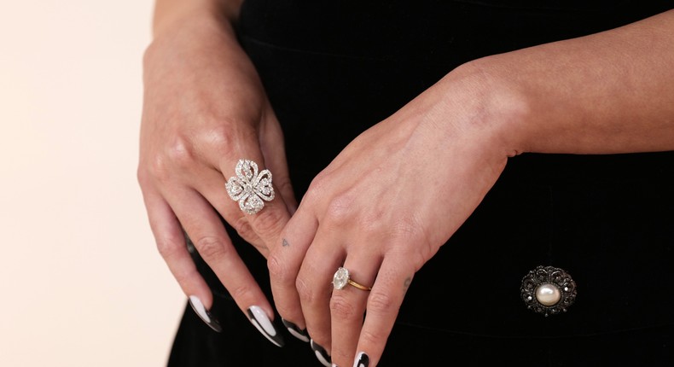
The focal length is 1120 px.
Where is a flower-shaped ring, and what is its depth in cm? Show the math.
Pixel: (250, 187)
Edges: (242, 160), (257, 212)
Apparent size = √((257 − 242)² + (212 − 160)²) = 54 px
True size ≈ 2.7 cm
Distance = focal length × true size / apparent size = 1120 × 2.7 / 54 = 56.0 cm
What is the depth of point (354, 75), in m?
0.597
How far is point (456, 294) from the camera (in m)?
0.571
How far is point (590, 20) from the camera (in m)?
0.558
